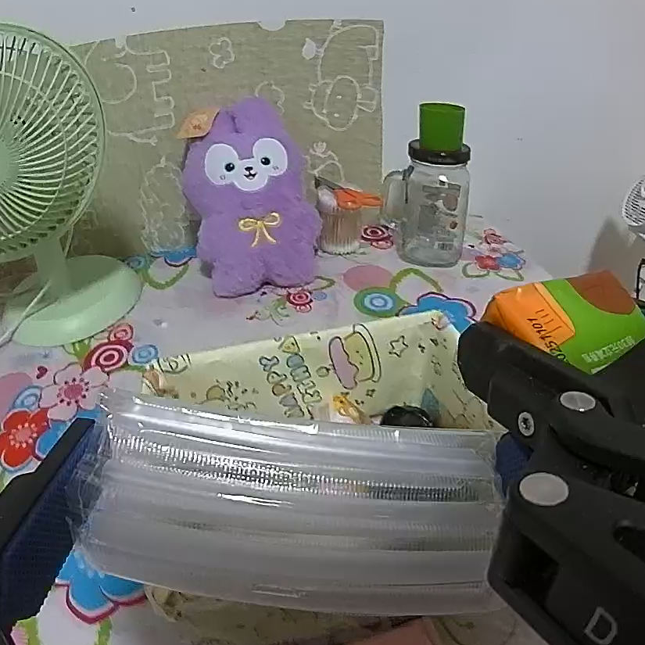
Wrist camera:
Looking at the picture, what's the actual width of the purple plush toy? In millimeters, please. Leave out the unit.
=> 119
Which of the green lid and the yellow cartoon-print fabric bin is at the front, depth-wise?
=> yellow cartoon-print fabric bin
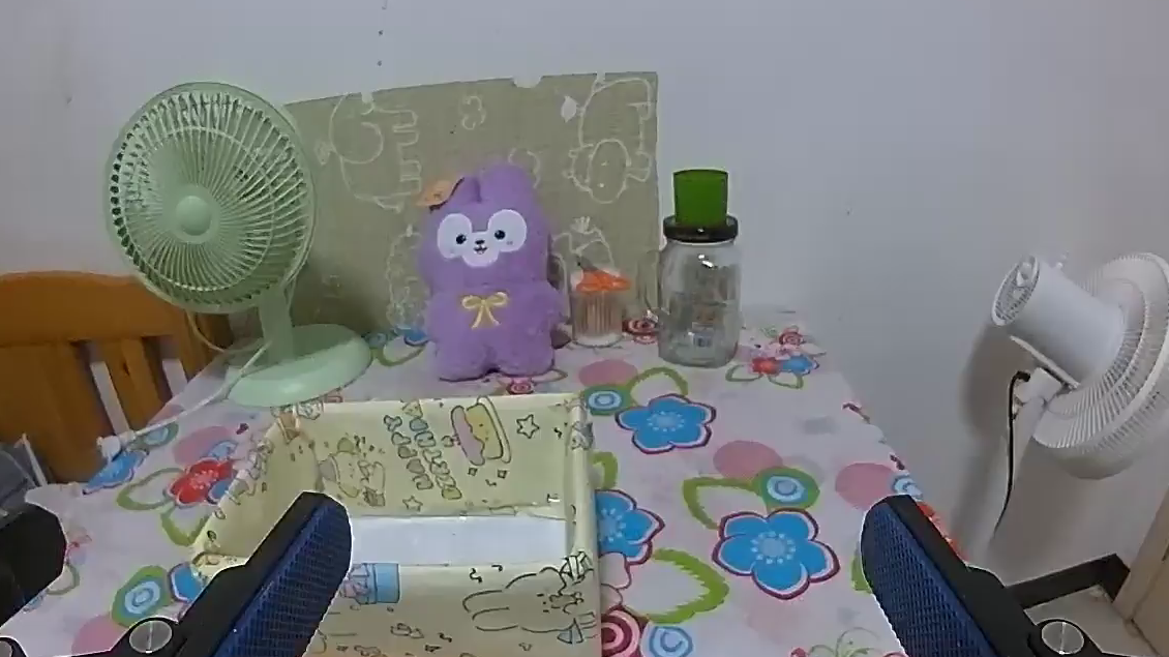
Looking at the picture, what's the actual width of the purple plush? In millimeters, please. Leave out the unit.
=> 125
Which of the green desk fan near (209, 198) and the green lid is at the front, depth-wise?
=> green desk fan
